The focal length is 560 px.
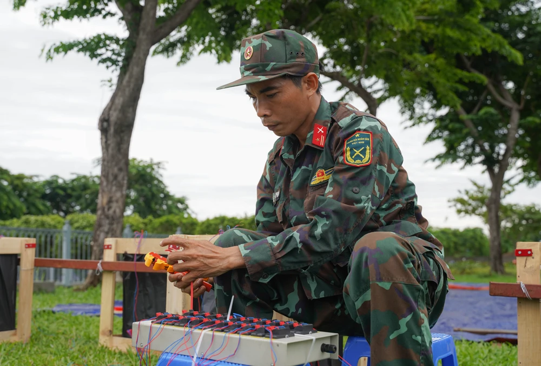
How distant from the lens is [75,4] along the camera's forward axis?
405 inches

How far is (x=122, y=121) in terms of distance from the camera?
9.77m

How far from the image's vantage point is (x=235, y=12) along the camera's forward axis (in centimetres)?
1309

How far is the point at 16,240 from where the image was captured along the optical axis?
13.9 ft

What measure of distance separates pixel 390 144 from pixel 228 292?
2.80 feet

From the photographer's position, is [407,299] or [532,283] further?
[532,283]

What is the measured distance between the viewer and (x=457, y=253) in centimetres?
2450

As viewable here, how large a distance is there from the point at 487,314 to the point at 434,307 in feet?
22.2

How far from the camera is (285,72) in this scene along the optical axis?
2.16 meters

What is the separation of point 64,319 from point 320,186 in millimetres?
4692

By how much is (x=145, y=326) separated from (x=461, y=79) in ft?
61.9

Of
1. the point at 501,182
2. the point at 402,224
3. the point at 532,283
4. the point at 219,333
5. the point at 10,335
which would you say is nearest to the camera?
the point at 219,333

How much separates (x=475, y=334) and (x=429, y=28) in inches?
439

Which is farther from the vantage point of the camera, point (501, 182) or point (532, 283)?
point (501, 182)

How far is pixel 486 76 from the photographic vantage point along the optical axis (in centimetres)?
1844

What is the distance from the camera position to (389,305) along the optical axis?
5.37 feet

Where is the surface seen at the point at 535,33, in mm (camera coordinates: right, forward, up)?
(8388, 17688, 4738)

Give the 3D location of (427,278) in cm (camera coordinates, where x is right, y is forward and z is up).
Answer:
(52, 184, -31)

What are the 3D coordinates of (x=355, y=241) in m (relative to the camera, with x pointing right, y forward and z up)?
(0.32, 2.09, -0.22)

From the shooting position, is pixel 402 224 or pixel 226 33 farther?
pixel 226 33

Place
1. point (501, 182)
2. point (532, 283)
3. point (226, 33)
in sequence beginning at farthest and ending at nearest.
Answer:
point (501, 182) → point (226, 33) → point (532, 283)

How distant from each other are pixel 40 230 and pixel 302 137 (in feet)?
36.9

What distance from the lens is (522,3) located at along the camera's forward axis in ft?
60.3
